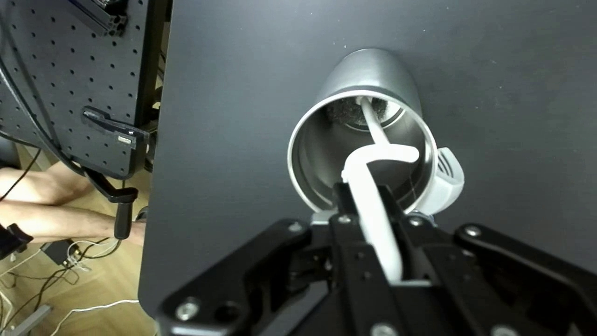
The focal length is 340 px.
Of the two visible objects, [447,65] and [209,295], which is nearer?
[209,295]

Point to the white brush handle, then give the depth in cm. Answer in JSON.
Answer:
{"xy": [373, 219], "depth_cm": 13.5}

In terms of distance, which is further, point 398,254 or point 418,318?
point 398,254

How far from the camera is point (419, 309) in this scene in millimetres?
87

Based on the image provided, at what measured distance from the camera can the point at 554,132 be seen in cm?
38.1

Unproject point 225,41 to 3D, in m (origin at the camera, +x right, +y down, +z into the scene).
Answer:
(-0.091, -0.156, 0.415)

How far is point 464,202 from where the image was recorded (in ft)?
1.42

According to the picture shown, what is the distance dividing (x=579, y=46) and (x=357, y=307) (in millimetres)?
411

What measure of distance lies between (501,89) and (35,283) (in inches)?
94.77

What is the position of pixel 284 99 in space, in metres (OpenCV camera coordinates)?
(-0.020, -0.088, 0.428)

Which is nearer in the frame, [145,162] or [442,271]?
[442,271]

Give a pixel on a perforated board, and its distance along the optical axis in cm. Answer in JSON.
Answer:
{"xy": [65, 70], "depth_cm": 47.3}

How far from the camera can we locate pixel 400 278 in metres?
0.12

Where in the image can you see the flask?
[373,70]

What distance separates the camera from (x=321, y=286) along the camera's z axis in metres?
0.54

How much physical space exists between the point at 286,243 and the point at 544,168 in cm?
40.8

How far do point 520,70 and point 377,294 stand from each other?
380mm

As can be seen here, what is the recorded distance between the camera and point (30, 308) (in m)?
2.02

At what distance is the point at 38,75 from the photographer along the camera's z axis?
1.590ft

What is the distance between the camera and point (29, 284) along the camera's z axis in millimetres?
1933
